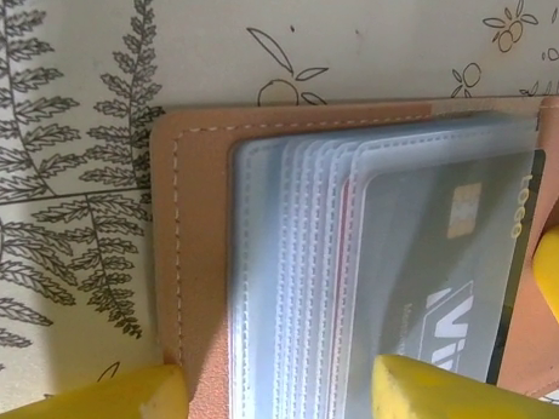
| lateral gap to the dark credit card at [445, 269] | right: 36 mm |
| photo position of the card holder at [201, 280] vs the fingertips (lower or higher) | higher |
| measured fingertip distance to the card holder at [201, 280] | 26 mm |
